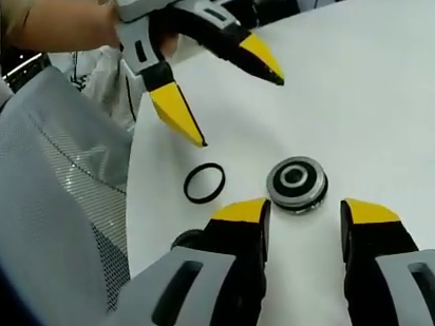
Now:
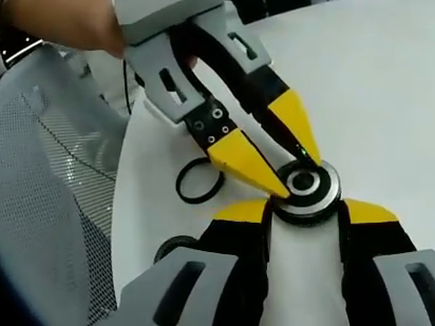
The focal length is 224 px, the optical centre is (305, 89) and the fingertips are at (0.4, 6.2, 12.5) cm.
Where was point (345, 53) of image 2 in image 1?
[333, 59]
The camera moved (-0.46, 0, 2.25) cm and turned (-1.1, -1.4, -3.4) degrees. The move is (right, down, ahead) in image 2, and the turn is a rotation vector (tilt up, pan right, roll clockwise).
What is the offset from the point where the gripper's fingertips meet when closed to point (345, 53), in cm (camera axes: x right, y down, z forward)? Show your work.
In image 1: (333, 59)
Lens distortion: small
With the camera's turn undone = (333, 59) rotated by (1.1, 1.4, 3.4) degrees = (341, 56)
Disparity in x = 341 − 345 = -4 px, too small to triangulate
Estimated depth ≈ 30.6 cm
Right of the camera ≈ 5.6 cm
Down from the camera ≈ -5.0 cm
From the fingertips = (right, down, depth) − fingertips = (5.6, -5.0, 30.6) − (0.4, 6.2, 12.5) = (5.2, -11.2, 18.1) cm
Between the fingers? no
